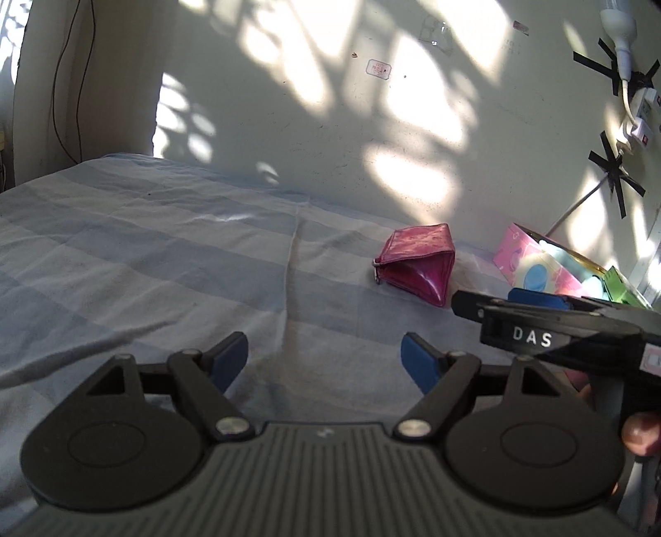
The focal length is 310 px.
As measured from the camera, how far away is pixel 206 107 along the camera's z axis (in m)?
0.41

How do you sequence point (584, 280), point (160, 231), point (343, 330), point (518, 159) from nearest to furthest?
point (343, 330), point (160, 231), point (584, 280), point (518, 159)

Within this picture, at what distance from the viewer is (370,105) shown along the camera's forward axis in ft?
1.29

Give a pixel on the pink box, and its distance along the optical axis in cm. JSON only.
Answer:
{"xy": [532, 260], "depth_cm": 32.5}

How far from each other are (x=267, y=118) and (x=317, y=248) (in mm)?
245

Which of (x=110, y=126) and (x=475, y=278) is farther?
(x=110, y=126)

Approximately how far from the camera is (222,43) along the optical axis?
0.35 meters

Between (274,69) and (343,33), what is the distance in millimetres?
113

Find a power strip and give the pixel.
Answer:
[641,107]

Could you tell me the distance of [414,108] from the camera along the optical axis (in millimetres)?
389

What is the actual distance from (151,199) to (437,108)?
397mm

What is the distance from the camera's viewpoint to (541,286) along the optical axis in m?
0.29

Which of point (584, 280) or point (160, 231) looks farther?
point (584, 280)

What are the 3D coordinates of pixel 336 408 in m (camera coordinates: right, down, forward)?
(0.007, 0.073, 0.147)

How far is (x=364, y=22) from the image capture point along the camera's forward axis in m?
0.33

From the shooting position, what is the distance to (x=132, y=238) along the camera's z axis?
0.23 metres

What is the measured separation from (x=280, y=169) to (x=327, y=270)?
250 mm

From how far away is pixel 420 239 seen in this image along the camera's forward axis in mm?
285

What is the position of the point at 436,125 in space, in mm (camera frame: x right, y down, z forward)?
(165, -206, 398)
